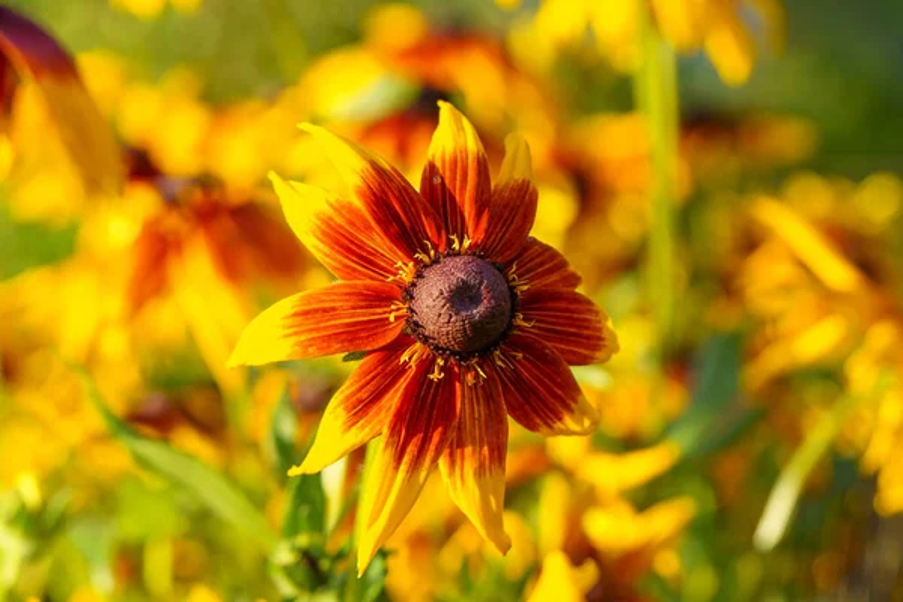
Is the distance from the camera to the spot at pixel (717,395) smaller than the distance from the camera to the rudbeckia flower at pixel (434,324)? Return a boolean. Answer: False
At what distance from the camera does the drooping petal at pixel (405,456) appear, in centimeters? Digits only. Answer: 31.4
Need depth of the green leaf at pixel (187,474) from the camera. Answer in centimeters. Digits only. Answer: 36.0
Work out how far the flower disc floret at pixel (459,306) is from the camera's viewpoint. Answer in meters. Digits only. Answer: 0.319
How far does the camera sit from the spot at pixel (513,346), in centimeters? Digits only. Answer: 32.8
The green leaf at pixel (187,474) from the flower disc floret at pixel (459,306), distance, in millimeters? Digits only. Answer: 76
